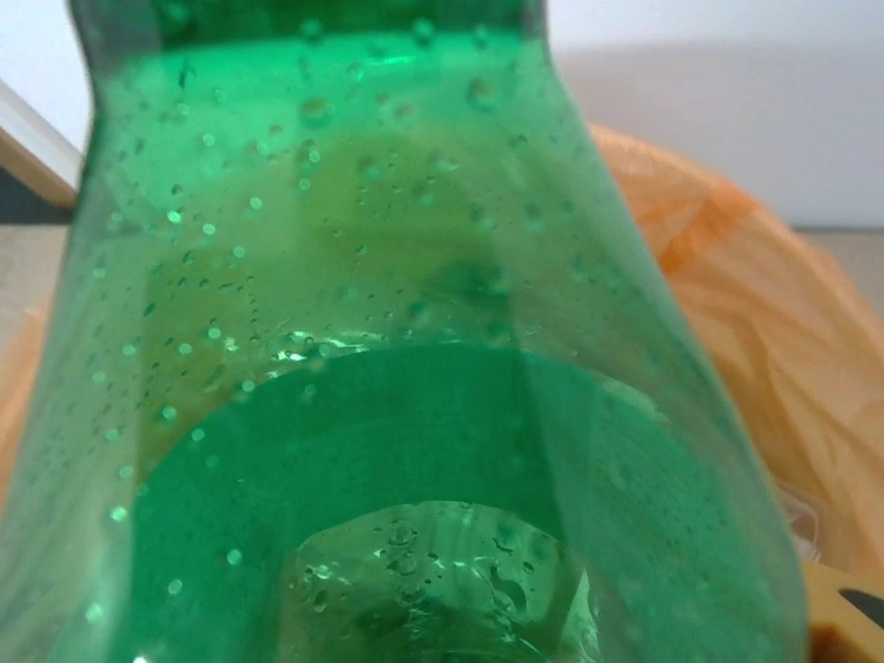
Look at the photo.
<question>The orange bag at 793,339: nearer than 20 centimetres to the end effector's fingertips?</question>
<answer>Yes.</answer>
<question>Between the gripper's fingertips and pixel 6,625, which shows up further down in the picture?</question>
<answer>Pixel 6,625.</answer>
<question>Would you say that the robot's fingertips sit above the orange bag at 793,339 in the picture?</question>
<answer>No.</answer>
